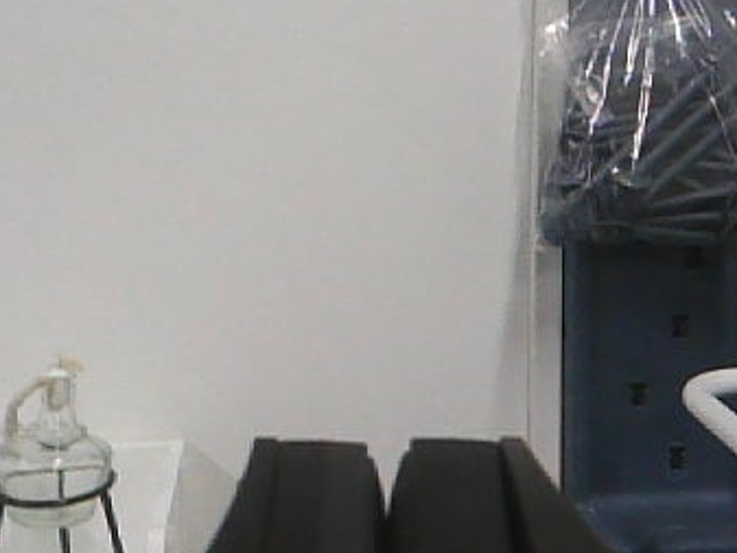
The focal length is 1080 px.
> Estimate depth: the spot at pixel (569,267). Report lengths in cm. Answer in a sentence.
Measured from the camera, the spot at pixel (569,267) is 88.1 cm away.
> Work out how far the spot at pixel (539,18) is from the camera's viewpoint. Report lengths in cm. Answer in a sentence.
The spot at pixel (539,18) is at a depth of 86.1 cm.
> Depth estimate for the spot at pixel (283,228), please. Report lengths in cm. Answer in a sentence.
The camera sees the spot at pixel (283,228) at a depth of 87.7 cm.
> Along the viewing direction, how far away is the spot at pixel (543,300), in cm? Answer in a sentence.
Measured from the camera, the spot at pixel (543,300) is 90.1 cm away.
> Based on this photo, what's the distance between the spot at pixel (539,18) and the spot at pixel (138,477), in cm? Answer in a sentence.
The Euclidean distance from the spot at pixel (539,18) to the spot at pixel (138,477) measures 47.9 cm.
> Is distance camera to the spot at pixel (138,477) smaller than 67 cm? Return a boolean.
false
